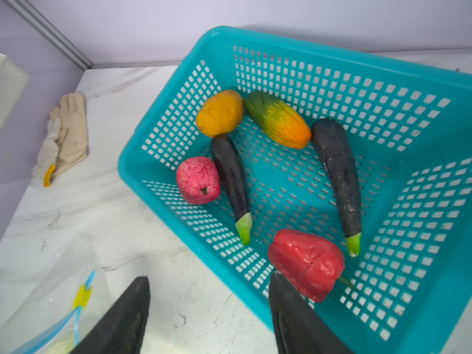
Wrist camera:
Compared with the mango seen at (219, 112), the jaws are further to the left in the image.
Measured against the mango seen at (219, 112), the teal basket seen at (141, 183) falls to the left in the image.
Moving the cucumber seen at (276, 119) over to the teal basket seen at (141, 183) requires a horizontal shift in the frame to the left.
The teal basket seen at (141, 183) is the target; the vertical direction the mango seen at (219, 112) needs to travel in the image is down.
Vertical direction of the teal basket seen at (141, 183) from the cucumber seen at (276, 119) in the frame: down
